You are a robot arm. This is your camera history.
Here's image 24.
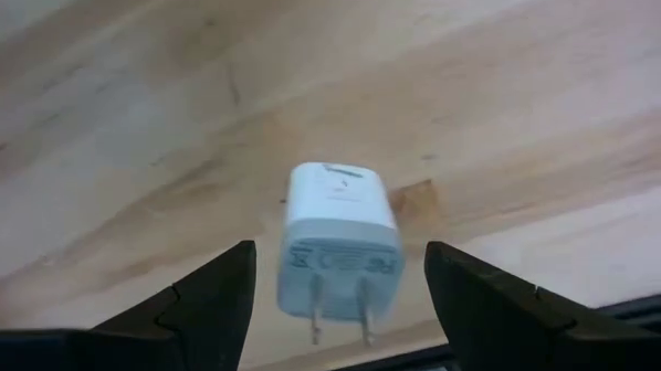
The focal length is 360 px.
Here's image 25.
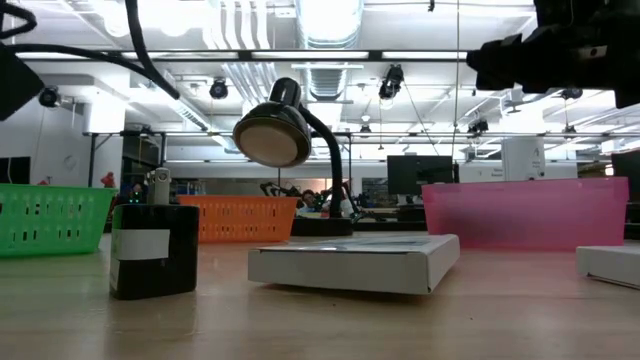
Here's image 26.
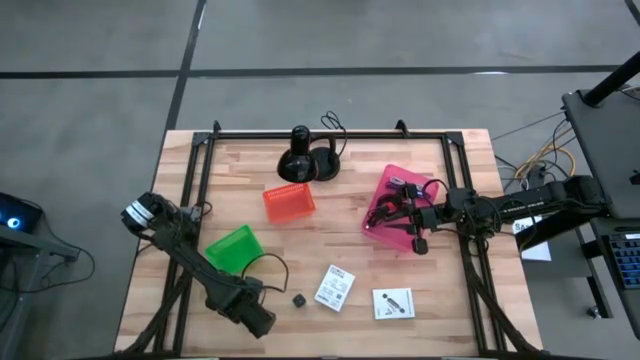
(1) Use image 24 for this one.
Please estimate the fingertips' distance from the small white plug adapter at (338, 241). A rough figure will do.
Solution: Around 2 cm.
